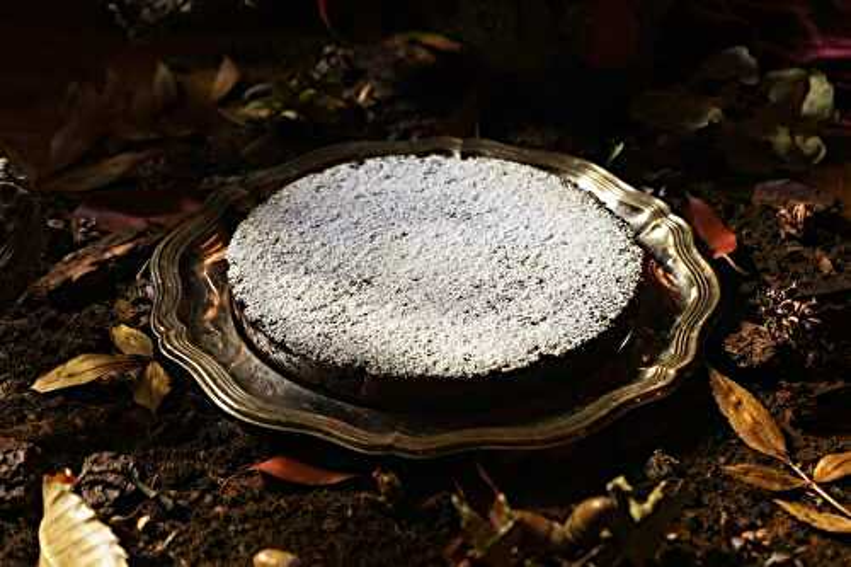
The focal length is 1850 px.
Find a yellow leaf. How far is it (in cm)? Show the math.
Location: (84, 372)
Edges: (31, 387), (137, 358)
Apparent size = sqrt((137 - 31)**2 + (387 - 358)**2) = 110 px
Physical size ~ 6.0 cm
Depth = focal length * physical size / apparent size = 1850 * 6.0 / 110 = 100.9 cm
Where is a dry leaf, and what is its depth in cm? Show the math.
Location: (89, 259)
Edges: (29, 290), (155, 235)
Apparent size = sqrt((155 - 29)**2 + (290 - 235)**2) = 137 px
Physical size ~ 8.1 cm
Depth = focal length * physical size / apparent size = 1850 * 8.1 / 137 = 109.4 cm
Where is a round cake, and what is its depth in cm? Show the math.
Location: (434, 278)
Edges: (230, 278), (639, 281)
Apparent size = sqrt((639 - 230)**2 + (281 - 278)**2) = 409 px
Physical size ~ 22.5 cm
Depth = focal length * physical size / apparent size = 1850 * 22.5 / 409 = 101.8 cm
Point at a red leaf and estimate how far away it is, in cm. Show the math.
Location: (300, 472)
Edges: (252, 465), (356, 475)
Apparent size = sqrt((356 - 252)**2 + (475 - 465)**2) = 104 px
Physical size ~ 5.4 cm
Depth = focal length * physical size / apparent size = 1850 * 5.4 / 104 = 96.1 cm
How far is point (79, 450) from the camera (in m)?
0.980
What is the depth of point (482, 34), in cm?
124.0
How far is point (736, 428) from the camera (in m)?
0.988
